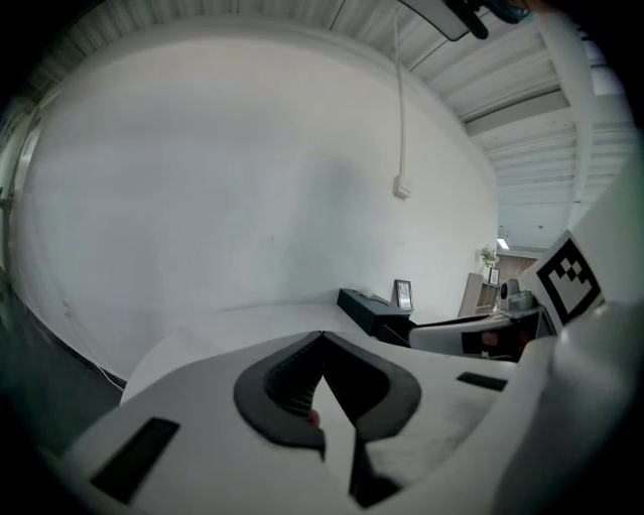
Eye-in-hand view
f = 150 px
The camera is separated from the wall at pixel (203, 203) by 15.4in.
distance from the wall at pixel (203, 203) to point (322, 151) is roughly 17.7in
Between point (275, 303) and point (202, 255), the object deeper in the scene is point (275, 303).
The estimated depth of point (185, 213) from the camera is 14.8in.
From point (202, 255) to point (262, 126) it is 19.1in.
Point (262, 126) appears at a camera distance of 16.3in.
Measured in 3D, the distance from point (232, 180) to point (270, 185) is 4.9in.
